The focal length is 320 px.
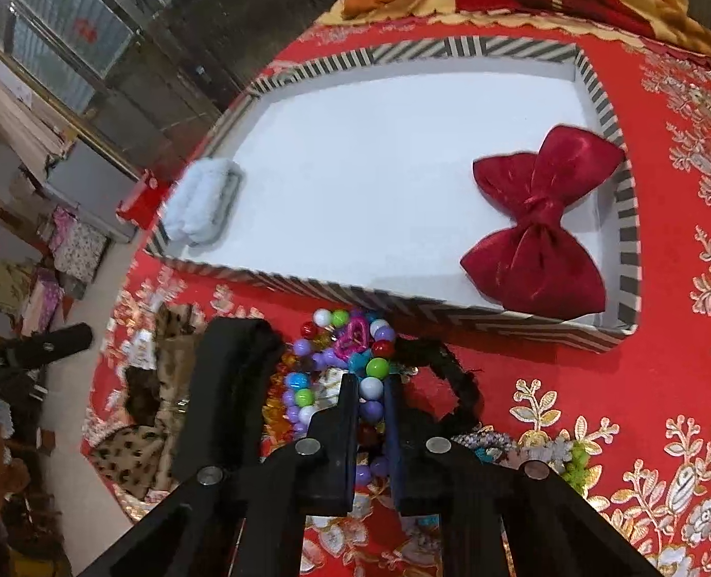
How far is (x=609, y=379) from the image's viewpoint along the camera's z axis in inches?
4.16

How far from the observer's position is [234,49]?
30.84 inches

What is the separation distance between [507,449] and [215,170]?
279mm

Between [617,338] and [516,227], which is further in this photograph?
[516,227]

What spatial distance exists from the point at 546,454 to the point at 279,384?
13.6 cm

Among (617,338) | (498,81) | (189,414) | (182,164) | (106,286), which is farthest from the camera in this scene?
(106,286)

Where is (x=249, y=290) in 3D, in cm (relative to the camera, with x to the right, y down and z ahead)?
(-7.2, 0.1, 20.9)

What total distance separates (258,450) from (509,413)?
0.433 feet

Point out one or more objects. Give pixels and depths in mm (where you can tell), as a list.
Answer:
- black lace band (458, 380)
- coloured bead bracelets (332, 350)
- red bow (540, 216): 125 mm
- striped box (360, 293): 134 mm

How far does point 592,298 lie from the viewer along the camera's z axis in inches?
3.77

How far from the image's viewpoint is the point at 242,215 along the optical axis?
0.800ft

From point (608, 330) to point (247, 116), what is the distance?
36.4 centimetres

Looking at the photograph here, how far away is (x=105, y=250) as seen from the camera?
2548 mm

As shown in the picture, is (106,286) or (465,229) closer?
(465,229)

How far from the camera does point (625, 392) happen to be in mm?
99

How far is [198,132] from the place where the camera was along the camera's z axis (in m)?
1.26

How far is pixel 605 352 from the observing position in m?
0.11

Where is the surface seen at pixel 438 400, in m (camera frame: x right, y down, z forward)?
(0.038, 0.051, 0.135)
